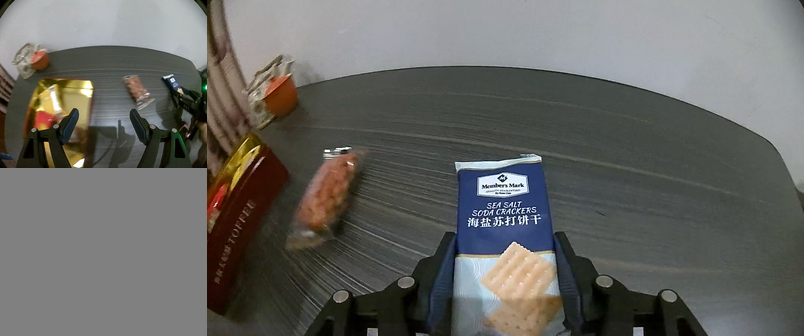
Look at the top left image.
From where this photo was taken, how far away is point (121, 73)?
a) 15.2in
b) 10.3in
b

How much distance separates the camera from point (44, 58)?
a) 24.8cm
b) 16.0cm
a

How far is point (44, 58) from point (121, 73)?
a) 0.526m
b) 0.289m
b

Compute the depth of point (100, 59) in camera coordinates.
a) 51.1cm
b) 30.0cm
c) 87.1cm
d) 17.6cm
b

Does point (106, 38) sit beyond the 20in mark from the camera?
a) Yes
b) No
b

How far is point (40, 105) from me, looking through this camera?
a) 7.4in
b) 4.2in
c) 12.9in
a

